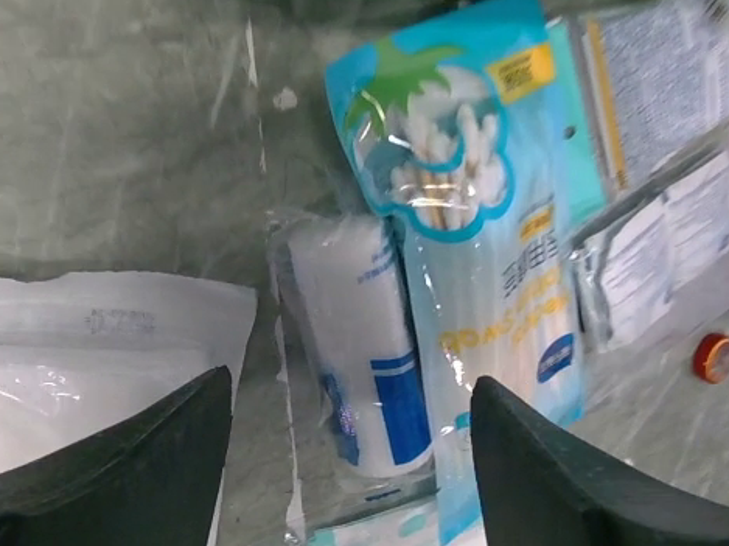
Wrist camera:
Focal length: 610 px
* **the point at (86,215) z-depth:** 16.1 centimetres
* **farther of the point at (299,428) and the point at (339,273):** The point at (299,428)
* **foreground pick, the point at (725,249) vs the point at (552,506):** The point at (552,506)
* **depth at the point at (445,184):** 18.2 centimetres
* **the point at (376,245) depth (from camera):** 17.2 centimetres
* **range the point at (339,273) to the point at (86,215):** 6.8 centimetres
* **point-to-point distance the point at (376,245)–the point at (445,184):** 3.0 centimetres
